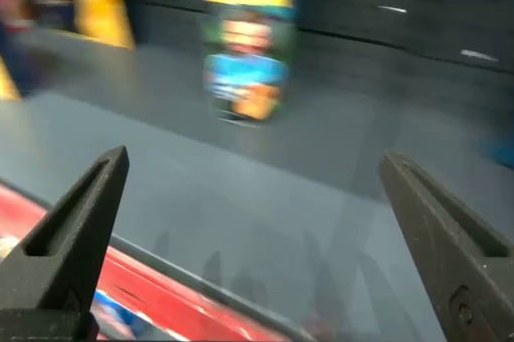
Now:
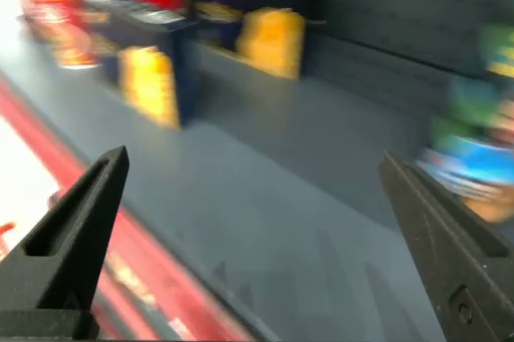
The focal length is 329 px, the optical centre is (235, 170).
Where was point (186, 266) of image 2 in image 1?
[23, 194]
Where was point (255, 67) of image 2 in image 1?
[95, 42]
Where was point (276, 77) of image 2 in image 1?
[113, 48]
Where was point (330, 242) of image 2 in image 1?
[143, 154]
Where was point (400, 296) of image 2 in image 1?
[191, 176]
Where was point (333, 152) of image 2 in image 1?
[154, 94]
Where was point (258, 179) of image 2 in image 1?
[89, 123]
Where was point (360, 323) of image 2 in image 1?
[160, 198]
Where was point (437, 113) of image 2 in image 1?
hidden
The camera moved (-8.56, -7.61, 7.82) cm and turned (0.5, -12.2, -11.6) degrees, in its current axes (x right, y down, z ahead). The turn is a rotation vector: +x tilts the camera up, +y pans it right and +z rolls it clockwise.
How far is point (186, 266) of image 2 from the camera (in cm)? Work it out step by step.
Same point in image 1: (23, 194)
Lens distortion: small
Without the rotation = (23, 194) rotated by (-0.5, 12.2, 11.6) degrees = (110, 162)
Shift in y = 162 - 266 = -104 px
Pixels from centre = 162 - 170 = -8 px
Depth = (focal length · move down - pixels from centre · move ahead) / shift = (329 · (-7.61) - (-8) · 7.82) / (-104) = (-2503.69 - (-62.56)) / (-104) = -2441.13 / (-104) = 23.5 cm
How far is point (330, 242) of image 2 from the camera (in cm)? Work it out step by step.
Same point in image 1: (143, 154)
Lens distortion: small
Without the rotation = (143, 154) rotated by (-0.5, 12.2, 11.6) degrees = (219, 147)
Shift in x = 219 - 330 = -111 px
Pixels from centre = 219 - 235 = -16 px
Depth = (focal length · move right - pixels from centre · move ahead) / shift = (329 · (-8.56) - (-16) · 7.82) / (-111) = (-2816.24 - (-125.12)) / (-111) = -2691.12 / (-111) = 24.2 cm
